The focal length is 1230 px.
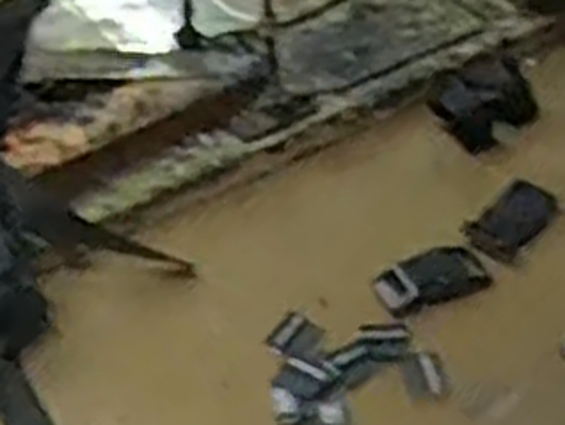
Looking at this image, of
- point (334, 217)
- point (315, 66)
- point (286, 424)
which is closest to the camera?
point (286, 424)

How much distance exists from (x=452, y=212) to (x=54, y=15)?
0.312 meters

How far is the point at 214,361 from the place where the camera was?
21.48 inches

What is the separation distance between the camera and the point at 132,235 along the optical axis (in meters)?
0.598

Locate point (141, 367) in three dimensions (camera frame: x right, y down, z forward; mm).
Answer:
(-61, 67, 543)

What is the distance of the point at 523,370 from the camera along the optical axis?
54.3 centimetres

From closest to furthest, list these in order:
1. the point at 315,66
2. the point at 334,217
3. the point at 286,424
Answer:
the point at 286,424 → the point at 334,217 → the point at 315,66

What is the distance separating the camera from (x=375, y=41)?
71.3 centimetres

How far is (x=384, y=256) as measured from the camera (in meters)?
0.597

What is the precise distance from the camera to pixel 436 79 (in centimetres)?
67.9

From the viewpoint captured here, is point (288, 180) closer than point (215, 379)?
No

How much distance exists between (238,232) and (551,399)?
173 millimetres

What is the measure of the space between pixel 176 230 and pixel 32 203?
0.070 m

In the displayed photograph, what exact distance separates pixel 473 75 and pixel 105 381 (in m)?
0.271

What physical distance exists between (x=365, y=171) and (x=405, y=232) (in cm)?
4.9

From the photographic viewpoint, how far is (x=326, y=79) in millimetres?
686

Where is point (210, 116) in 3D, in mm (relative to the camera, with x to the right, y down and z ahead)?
(-37, -50, 639)

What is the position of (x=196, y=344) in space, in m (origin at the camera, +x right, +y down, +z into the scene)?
(-0.038, 0.058, 0.553)

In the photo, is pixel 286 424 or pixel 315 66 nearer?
pixel 286 424

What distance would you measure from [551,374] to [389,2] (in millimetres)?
294

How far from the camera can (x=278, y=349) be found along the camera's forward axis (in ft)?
1.804

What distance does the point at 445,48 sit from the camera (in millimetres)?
705
